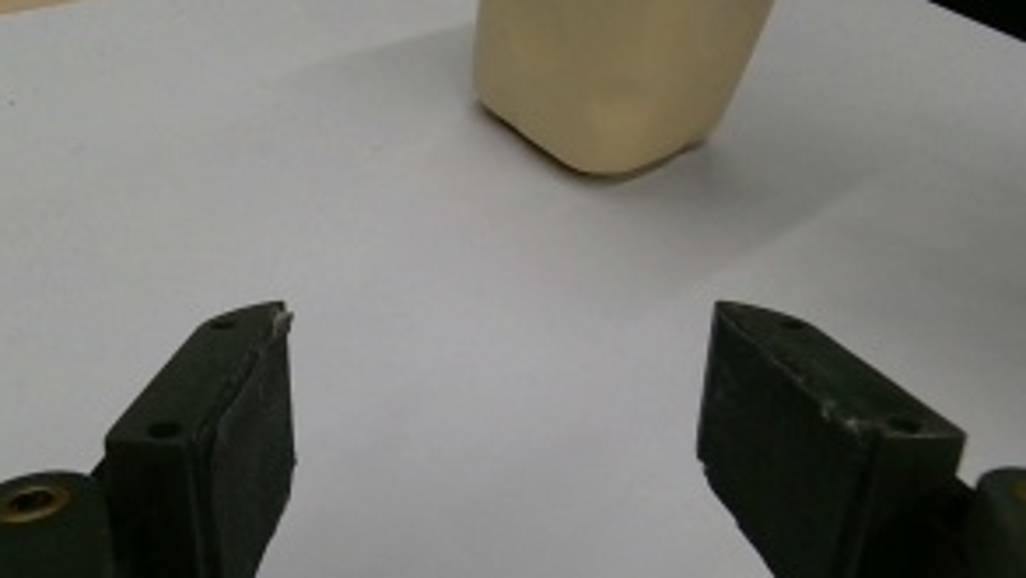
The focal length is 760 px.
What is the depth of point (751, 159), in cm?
31.2
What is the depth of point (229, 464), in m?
0.078
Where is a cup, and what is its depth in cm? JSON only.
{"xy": [621, 47], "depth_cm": 24.4}
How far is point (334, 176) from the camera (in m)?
0.271
